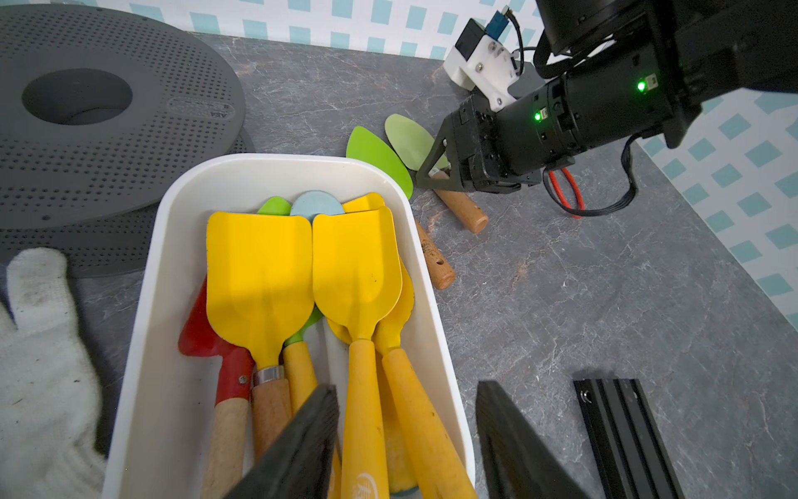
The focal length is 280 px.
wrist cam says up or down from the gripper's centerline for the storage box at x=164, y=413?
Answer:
down
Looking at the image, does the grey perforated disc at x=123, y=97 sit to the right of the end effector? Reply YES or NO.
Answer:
NO
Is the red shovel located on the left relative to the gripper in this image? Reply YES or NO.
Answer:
YES
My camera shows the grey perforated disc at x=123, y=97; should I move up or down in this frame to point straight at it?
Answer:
up
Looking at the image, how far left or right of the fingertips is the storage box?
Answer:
left by 0.123 m
